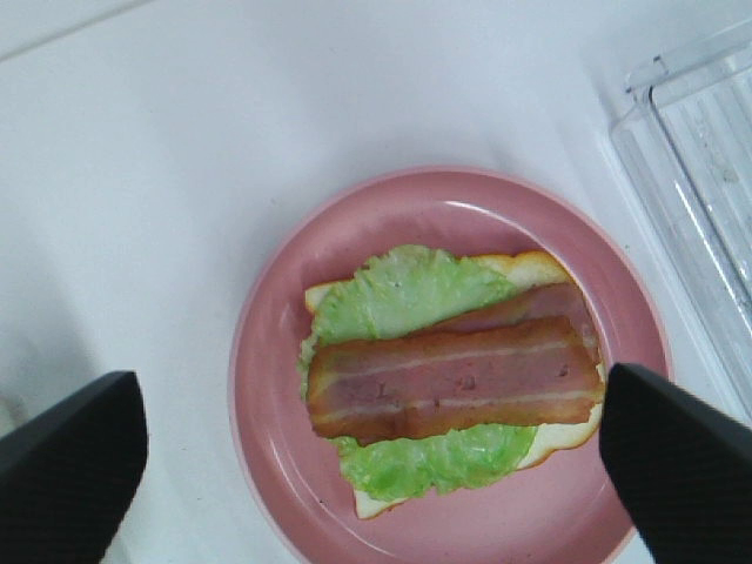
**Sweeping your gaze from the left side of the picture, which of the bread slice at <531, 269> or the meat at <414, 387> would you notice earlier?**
The meat

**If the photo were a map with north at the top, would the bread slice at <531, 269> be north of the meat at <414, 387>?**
Yes

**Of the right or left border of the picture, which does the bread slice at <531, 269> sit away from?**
Left

